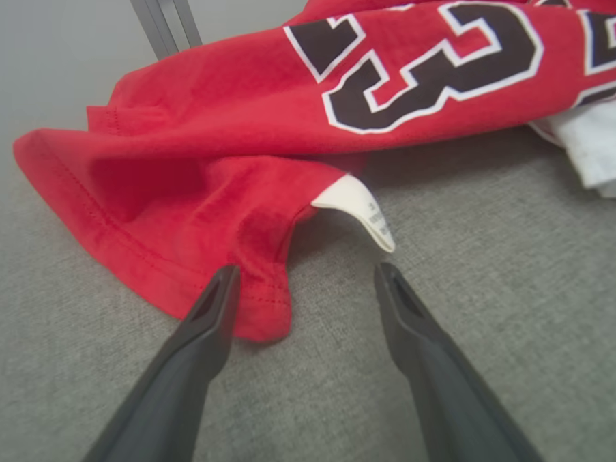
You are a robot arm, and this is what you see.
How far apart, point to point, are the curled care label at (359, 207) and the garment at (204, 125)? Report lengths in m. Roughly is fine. 0.07 m
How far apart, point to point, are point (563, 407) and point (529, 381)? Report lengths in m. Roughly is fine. 0.01 m
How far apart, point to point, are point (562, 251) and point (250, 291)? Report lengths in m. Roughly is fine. 0.10 m
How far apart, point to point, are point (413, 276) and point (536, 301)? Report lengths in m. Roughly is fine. 0.04 m
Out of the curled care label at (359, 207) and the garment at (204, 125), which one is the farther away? the garment
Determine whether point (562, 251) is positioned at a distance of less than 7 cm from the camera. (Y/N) N
